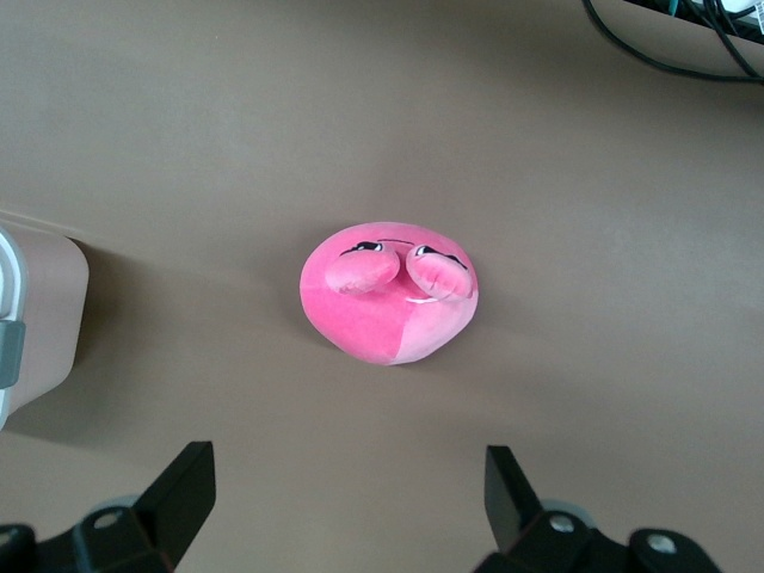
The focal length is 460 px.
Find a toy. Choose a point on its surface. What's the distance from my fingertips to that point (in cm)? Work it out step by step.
Where the fingertips would meet: pixel (354, 456), depth ≈ 16.4 cm
Toy: pixel (388, 289), depth ≈ 40.8 cm
Ahead = object depth − fingertip depth = 40.8 − 16.4 = 24.4 cm
Right of the fingertips ≈ 1.4 cm
Down from the fingertips ≈ -5.9 cm
Distance = √(ahead² + right² + down²) = √(24.4² + 1.4² + (-5.9)²) = 25.1 cm
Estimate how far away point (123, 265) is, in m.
0.56
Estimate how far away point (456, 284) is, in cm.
37.4
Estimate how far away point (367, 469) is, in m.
0.58
